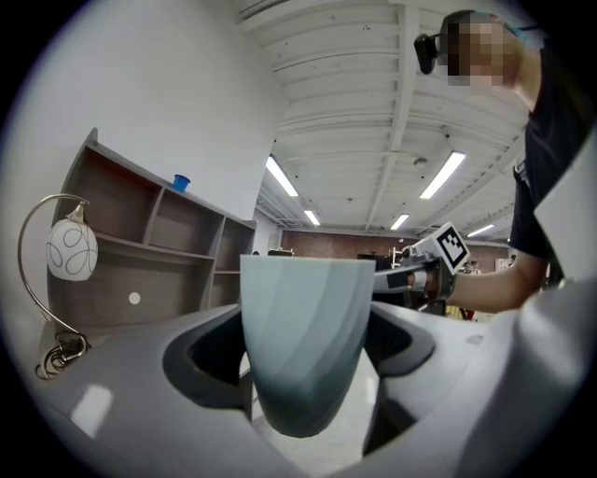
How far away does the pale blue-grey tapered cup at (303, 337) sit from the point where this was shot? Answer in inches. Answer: 2.9
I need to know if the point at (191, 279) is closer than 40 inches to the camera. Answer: Yes.
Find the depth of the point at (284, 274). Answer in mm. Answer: 76
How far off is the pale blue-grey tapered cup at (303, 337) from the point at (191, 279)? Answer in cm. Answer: 77.1
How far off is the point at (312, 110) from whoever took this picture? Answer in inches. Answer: 55.7
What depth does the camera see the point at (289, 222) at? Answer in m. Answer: 5.265
